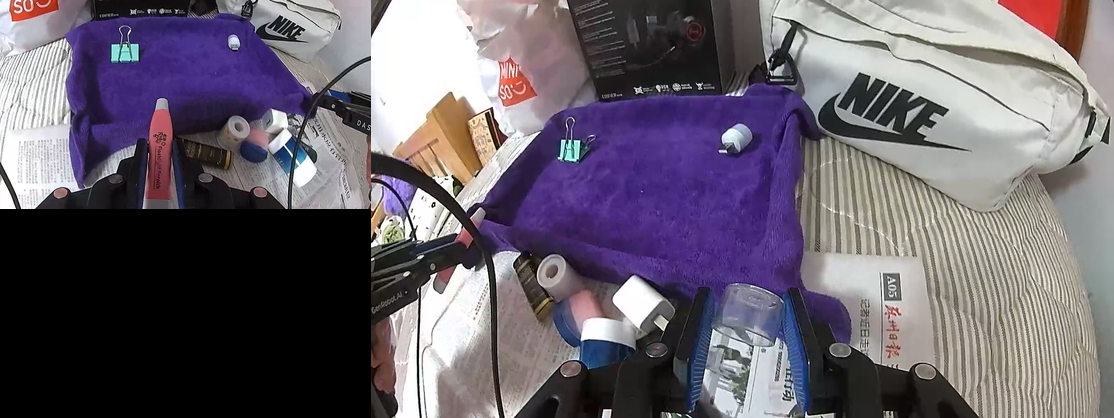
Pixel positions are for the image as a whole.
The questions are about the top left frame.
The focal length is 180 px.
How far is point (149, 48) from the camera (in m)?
0.290
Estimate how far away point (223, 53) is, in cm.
30.3
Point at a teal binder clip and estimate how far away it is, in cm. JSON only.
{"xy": [124, 49], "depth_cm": 25.8}
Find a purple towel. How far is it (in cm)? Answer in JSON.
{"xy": [176, 76], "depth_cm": 25.5}
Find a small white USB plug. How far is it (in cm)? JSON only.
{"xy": [233, 41], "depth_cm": 30.6}
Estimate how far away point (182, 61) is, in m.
0.277
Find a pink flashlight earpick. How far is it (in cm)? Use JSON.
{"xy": [158, 158], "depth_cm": 11.0}
